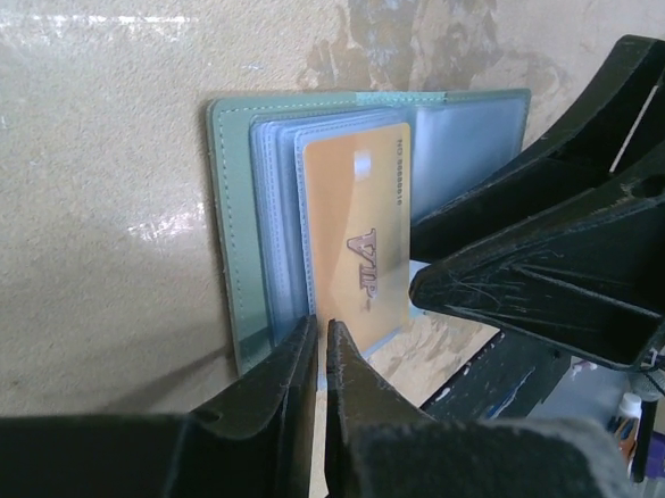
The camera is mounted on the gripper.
depth to point (x=156, y=9) ... 11 cm
point (x=381, y=108) depth ... 16 cm
depth order point (x=391, y=7) vs point (x=243, y=224) - farther ... point (x=391, y=7)
Euclidean distance point (x=156, y=9) to point (x=471, y=168) ... 14 cm
measured distance point (x=381, y=108) to point (x=468, y=157) ... 6 cm
viewer distance to point (x=468, y=157) ... 19 cm
camera range to point (x=384, y=16) ... 16 cm
